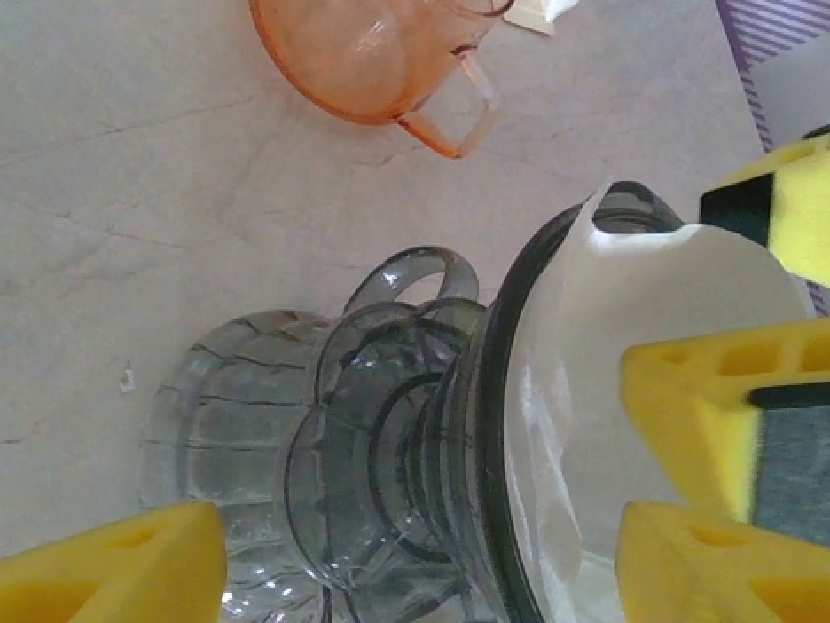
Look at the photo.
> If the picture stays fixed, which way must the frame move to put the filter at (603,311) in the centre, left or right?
right
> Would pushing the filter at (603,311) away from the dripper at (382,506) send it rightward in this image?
yes
